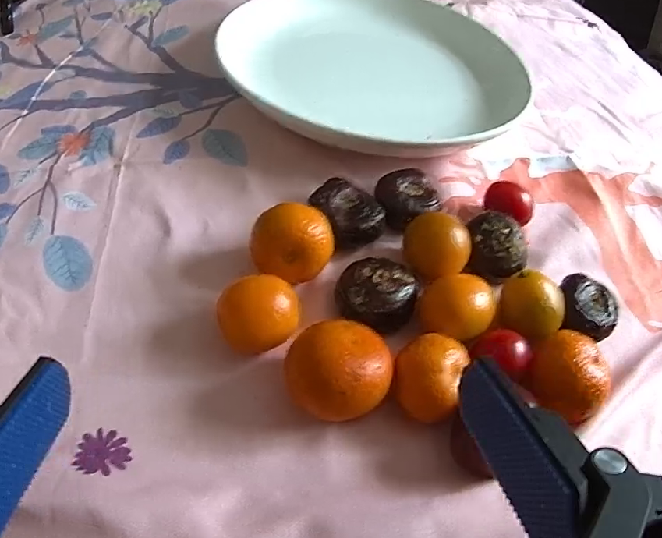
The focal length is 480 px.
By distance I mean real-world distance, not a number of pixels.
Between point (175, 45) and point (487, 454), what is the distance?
407 millimetres

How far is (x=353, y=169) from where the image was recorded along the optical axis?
0.989 feet

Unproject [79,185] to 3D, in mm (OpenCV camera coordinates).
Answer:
(-158, -51, 270)

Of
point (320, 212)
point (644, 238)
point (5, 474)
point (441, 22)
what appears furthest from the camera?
point (441, 22)

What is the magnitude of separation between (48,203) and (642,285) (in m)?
0.384

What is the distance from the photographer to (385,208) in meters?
0.269

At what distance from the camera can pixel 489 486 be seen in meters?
0.181

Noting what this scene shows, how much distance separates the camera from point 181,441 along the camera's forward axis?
18.8cm

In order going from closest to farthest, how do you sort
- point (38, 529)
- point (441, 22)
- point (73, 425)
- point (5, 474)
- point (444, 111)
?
point (5, 474) < point (38, 529) < point (73, 425) < point (444, 111) < point (441, 22)

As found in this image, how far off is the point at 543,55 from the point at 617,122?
0.379 ft

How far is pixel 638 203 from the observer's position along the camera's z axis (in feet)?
1.008

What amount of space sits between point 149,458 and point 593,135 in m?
0.400

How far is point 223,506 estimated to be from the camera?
0.553ft

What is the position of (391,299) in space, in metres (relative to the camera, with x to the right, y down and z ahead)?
(0.028, 0.014, 0.224)

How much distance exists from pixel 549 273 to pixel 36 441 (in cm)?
26.6

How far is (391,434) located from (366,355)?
42 mm

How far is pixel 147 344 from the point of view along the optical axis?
0.214m

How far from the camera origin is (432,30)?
0.409 metres

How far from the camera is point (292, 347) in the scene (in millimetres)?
193

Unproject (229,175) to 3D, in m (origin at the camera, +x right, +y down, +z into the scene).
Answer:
(-0.062, -0.058, 0.288)

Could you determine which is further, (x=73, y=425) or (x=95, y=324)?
(x=95, y=324)

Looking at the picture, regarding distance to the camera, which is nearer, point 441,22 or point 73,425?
point 73,425

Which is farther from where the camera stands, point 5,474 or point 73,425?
point 73,425
